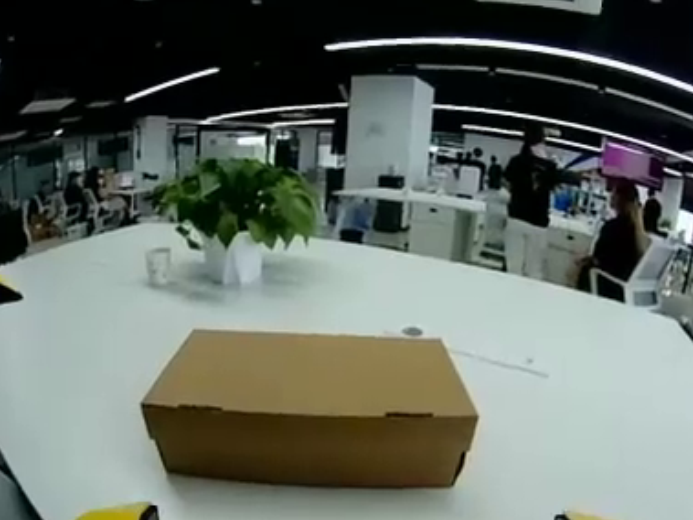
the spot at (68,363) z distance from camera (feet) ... 1.6
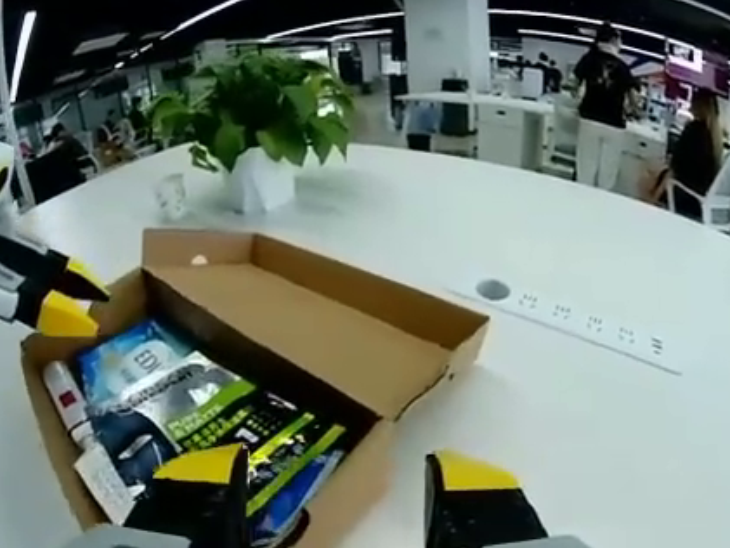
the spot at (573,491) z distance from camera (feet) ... 0.6
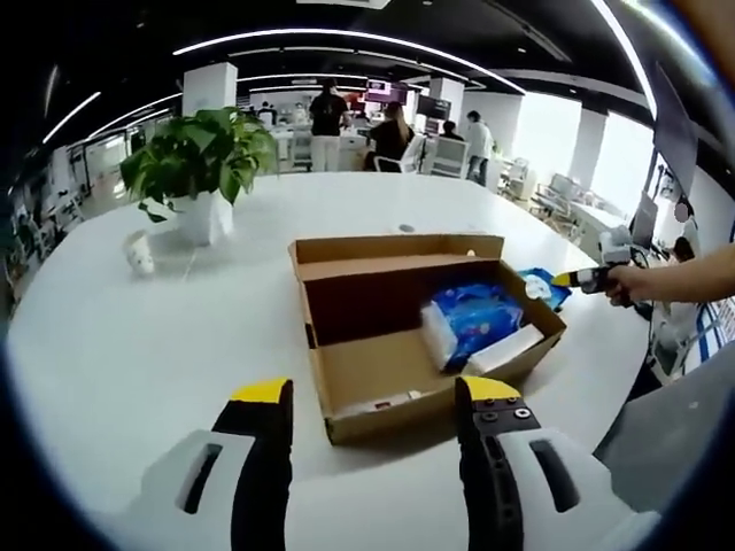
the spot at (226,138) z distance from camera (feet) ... 1.1
